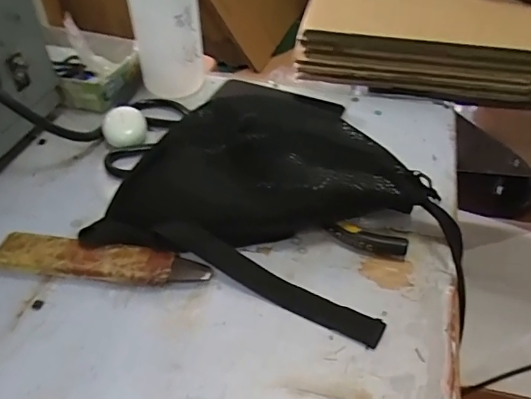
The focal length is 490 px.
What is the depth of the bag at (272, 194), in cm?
42.4
